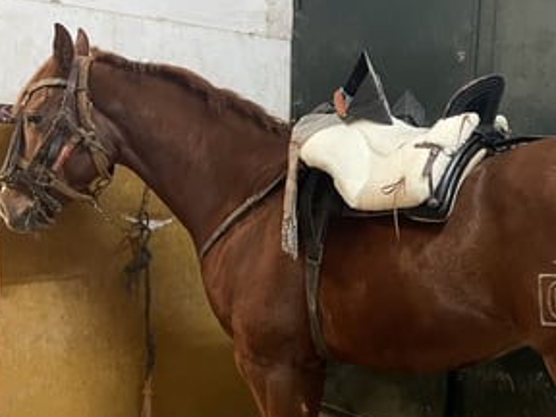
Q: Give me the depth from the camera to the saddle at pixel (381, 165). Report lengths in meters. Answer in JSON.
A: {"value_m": 2.708}
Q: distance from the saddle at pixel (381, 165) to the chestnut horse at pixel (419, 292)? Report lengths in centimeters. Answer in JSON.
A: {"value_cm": 37.1}
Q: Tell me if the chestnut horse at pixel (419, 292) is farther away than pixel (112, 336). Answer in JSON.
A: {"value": false}
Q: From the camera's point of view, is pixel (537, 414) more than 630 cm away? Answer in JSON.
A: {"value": false}
